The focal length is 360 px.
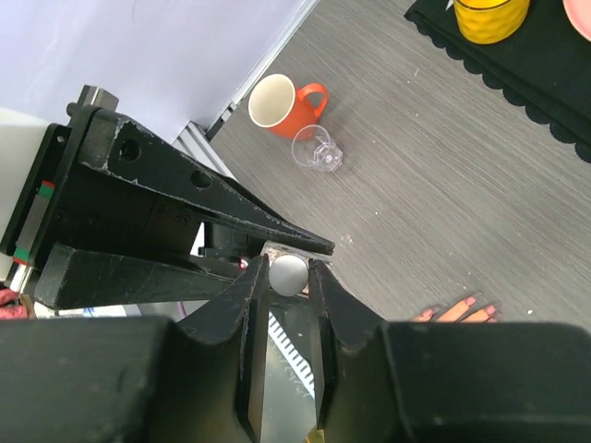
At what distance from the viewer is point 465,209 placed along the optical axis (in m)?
0.488

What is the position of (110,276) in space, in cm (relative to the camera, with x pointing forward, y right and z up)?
(13.4, -6.9, -2.1)

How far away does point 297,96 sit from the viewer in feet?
1.716

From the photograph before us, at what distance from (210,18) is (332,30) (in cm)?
21.4

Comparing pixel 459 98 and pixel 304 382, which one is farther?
pixel 304 382

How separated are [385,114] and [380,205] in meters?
0.142

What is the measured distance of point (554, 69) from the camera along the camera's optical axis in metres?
0.447

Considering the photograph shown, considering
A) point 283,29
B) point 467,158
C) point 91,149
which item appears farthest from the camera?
point 283,29

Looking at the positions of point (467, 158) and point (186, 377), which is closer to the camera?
point (186, 377)

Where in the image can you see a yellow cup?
[489,13]

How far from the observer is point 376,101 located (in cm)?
56.8

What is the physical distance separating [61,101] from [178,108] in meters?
0.204

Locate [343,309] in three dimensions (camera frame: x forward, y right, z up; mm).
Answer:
(89, 12, -22)

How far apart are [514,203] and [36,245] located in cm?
50.1

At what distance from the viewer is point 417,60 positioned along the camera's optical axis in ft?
1.783

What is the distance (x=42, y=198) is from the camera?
0.404 feet

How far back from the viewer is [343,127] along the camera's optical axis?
0.590m

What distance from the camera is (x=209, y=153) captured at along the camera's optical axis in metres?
0.724
